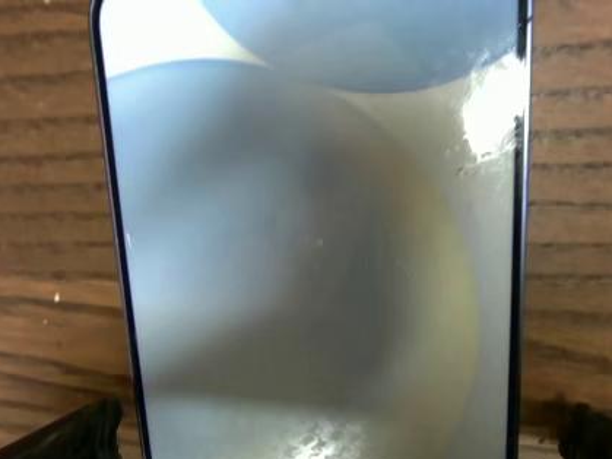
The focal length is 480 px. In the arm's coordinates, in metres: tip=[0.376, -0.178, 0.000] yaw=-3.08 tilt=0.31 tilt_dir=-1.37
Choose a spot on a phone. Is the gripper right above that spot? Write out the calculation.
Phone: at (314, 119)
Going straight down, the gripper lands at: (343, 423)
Offset right in the image ≈ -0.006 m
Offset up in the image ≈ 0.061 m
Image right, in the arm's axes = (cos(yaw), sin(yaw)) = (cos(-3.08), sin(-3.08)) = (-0.998, -0.062)
Image up, in the arm's axes = (-sin(yaw), cos(yaw)) = (0.062, -0.998)
Move = offset right × image right + offset up × image up = -0.006 × (-0.998, -0.062) + 0.061 × (0.062, -0.998) = (0.010, -0.061) m
Goal = tip + move = (0.376, -0.178) + (0.010, -0.061) = (0.386, -0.239) m
Distance to move = √(0.010² + (-0.061)²) = 0.062 m
Lined up (within 0.02 m)? 0.062 ≥ 0.02, so no
